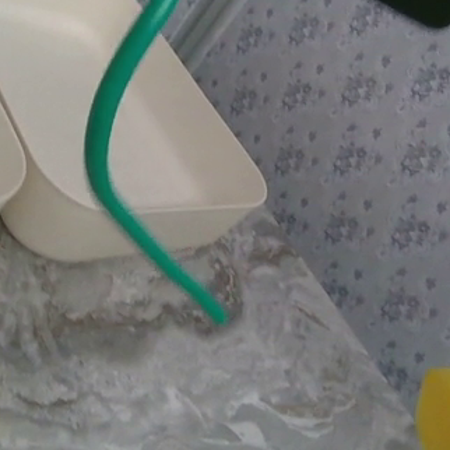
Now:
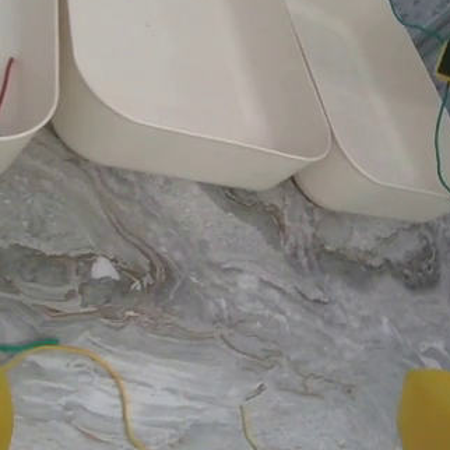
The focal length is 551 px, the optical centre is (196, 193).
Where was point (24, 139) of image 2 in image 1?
out of view
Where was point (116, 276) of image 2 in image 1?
out of view
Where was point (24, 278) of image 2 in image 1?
out of view
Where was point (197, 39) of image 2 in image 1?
out of view
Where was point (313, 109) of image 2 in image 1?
[1, 131]
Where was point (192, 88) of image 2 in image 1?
out of view
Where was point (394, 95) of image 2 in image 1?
[154, 98]
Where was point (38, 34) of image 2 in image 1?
out of view
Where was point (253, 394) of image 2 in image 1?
out of view
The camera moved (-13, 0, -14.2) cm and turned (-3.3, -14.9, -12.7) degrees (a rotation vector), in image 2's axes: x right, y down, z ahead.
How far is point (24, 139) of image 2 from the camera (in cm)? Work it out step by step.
Match in image 1: out of view, so can't triangulate
Depth ≈ 32.3 cm
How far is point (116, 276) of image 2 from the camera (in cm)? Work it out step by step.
Match in image 1: out of view, so can't triangulate
Depth ≈ 39.8 cm
